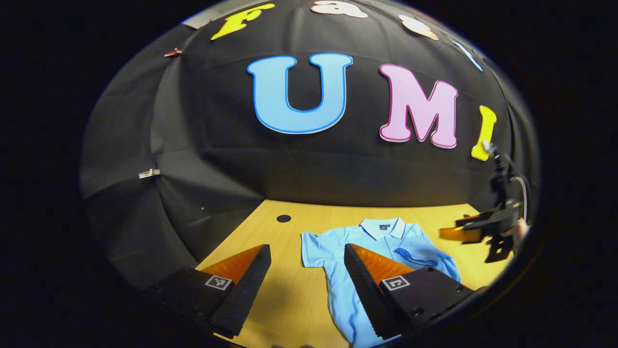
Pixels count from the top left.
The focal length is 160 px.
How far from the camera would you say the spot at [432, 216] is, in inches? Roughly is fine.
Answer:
roughly 18 inches
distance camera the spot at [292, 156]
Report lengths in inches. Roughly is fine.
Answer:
roughly 20 inches
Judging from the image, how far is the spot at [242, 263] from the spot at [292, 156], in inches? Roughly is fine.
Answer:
roughly 17 inches
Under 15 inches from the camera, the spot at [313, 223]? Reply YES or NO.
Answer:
NO
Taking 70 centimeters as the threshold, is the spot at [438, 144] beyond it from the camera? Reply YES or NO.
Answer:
NO
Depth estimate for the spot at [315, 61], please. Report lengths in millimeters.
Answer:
roughly 339 millimeters
